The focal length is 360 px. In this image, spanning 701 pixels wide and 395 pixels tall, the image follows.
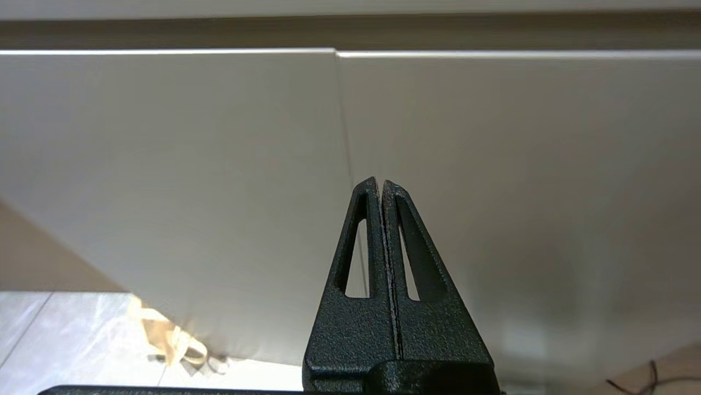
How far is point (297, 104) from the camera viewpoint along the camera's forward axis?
291 millimetres

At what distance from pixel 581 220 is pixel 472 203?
0.114m

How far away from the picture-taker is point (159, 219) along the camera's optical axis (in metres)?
0.472

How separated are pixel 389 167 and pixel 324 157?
2.45 inches

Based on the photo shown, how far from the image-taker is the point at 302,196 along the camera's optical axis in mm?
390

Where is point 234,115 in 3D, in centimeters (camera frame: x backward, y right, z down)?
(-31.0, -10.3, -7.6)

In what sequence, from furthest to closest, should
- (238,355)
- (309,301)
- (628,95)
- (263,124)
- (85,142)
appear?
(238,355), (309,301), (85,142), (263,124), (628,95)

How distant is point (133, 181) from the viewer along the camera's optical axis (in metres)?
0.409

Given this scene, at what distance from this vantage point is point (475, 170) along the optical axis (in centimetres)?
32.5

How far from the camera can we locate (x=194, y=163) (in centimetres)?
36.9

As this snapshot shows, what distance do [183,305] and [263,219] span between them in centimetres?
45.3

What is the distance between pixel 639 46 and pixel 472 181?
0.504ft

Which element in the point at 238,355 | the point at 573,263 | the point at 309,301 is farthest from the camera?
the point at 238,355

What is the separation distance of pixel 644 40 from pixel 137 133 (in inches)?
16.33

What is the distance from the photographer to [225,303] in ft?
2.300

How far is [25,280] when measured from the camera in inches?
45.99

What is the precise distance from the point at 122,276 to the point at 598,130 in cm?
76.1

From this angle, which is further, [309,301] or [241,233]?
[309,301]

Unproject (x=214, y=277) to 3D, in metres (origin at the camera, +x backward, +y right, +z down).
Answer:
(-0.608, -0.236, 0.128)

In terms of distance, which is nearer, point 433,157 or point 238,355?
point 433,157

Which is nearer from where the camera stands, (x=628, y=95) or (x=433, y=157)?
(x=628, y=95)

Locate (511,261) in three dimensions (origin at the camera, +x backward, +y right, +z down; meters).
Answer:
(-0.442, 0.199, 0.073)

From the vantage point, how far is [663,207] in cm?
33.3
